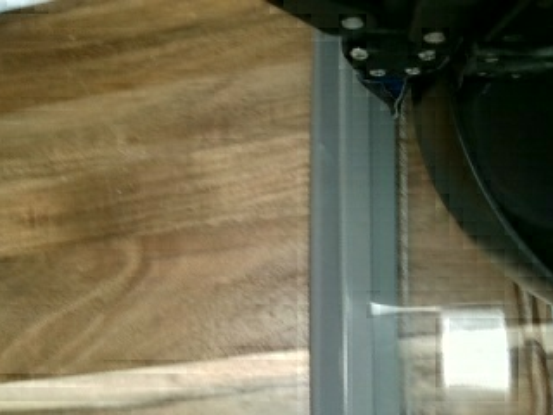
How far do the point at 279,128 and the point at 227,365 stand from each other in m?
0.133

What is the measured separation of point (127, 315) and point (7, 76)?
16.5 centimetres

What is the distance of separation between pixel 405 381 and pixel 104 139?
8.50 inches

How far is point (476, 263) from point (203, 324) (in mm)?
149

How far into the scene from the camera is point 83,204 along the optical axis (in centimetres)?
31.9

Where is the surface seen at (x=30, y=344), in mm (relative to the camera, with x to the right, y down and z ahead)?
(-140, 79, 317)

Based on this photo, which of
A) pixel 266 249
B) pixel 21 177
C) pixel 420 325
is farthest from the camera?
pixel 21 177

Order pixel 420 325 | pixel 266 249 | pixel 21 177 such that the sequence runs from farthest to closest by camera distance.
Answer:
pixel 21 177
pixel 266 249
pixel 420 325

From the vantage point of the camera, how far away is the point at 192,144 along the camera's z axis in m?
0.310

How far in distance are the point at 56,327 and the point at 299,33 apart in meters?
0.217

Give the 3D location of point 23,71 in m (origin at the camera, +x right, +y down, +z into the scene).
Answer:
(-0.154, -0.083, 0.337)

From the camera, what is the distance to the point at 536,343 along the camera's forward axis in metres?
0.254

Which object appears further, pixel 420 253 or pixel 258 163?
pixel 258 163

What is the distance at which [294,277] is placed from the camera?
289 millimetres

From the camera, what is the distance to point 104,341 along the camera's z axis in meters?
0.308

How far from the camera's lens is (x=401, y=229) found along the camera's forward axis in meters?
0.271

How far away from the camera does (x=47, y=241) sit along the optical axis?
1.054 feet

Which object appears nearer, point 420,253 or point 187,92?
point 420,253

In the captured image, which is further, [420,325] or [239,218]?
[239,218]

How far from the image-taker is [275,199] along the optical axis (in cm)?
29.6

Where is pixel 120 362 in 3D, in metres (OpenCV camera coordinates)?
(-0.087, 0.086, 0.306)

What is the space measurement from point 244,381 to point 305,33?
195 millimetres

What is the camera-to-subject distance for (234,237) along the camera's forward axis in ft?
0.981
